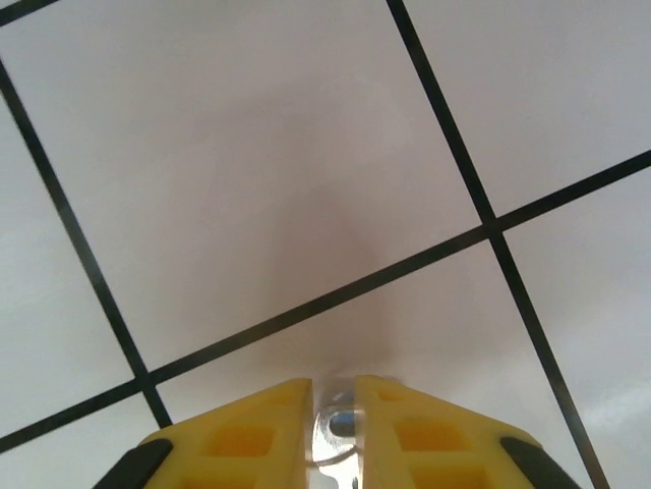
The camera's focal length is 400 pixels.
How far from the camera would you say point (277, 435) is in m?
0.066
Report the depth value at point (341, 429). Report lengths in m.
0.107
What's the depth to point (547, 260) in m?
0.106
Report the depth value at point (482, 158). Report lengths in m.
0.105
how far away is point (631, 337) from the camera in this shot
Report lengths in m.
0.107
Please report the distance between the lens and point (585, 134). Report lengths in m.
0.104
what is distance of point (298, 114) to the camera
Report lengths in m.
0.104
